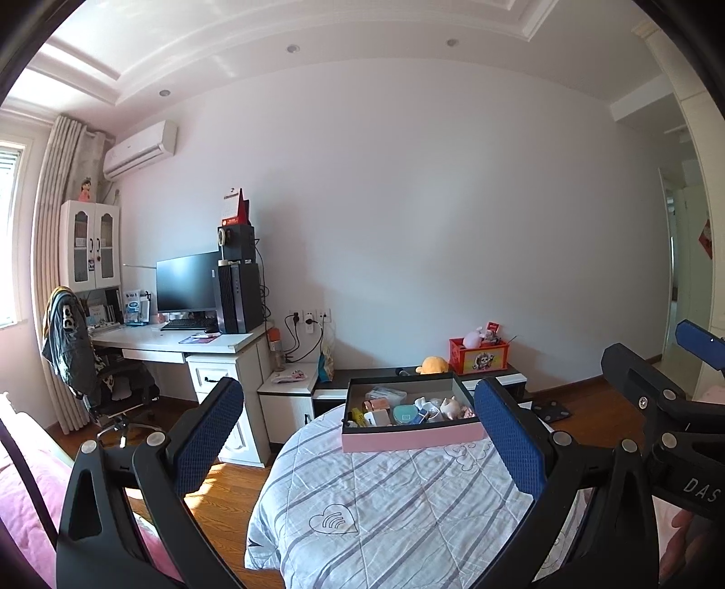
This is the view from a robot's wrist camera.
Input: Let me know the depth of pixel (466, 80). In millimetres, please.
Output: 1478
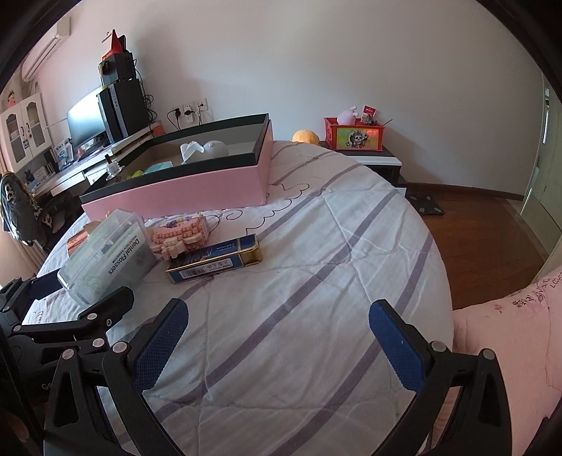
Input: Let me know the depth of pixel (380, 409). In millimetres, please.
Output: 78
